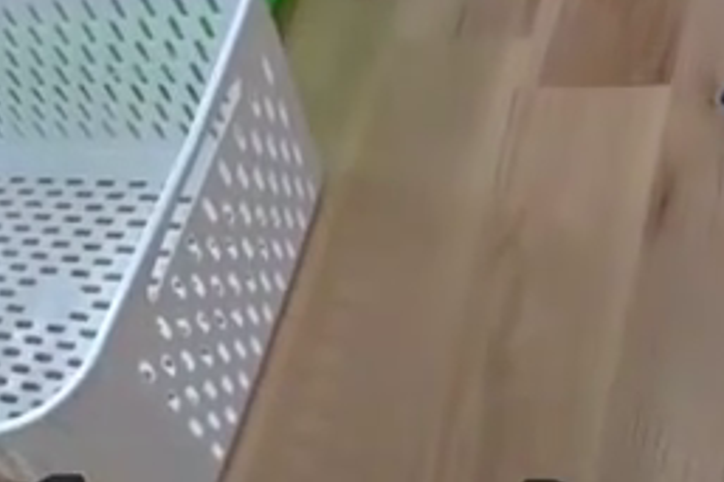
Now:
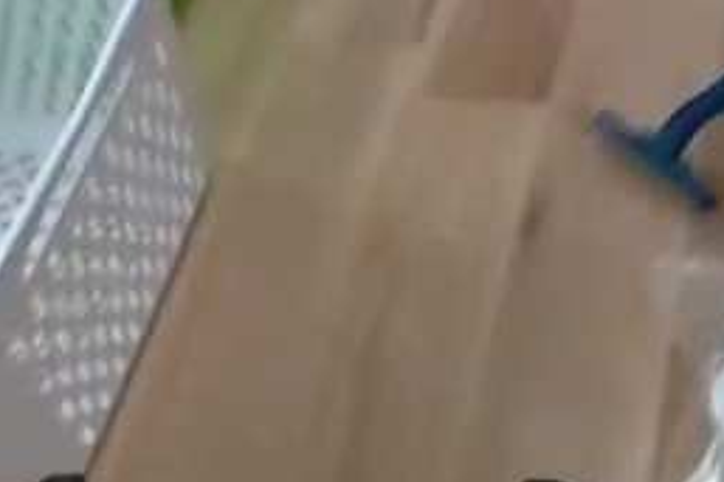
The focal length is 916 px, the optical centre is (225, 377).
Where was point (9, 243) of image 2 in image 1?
[134, 269]
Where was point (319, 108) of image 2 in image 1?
[428, 109]
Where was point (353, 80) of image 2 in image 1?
[461, 77]
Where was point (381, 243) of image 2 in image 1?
[501, 242]
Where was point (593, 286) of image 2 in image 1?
out of view
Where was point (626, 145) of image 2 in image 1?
out of view
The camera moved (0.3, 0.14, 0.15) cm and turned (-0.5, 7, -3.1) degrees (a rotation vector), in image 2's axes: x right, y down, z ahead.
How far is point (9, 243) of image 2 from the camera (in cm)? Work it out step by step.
Match in image 1: (134, 269)
Lens distortion: small
Corrected for the turn = (134, 269) rotated by (0.5, -7, 3.1) degrees = (25, 251)
Disparity in x = 25 - 9 = 16 px
Pixels from centre = 25 - 225 = -200 px
Depth = (focal length * move right - pixels from centre * move ahead) / disparity = (916 * 0.3 - (-200) * 0.15) / 16 = (274.8 - (-30)) / 16 = 304.8 / 16 = 19.1 cm
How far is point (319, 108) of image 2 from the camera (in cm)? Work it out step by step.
Match in image 1: (428, 109)
Lens distortion: small
Corrected for the turn = (428, 109) rotated by (0.5, -7, 3.1) degrees = (328, 114)
Disparity in x = 328 - 319 = 9 px, too small to triangulate
Depth by eye: about 30.0 cm
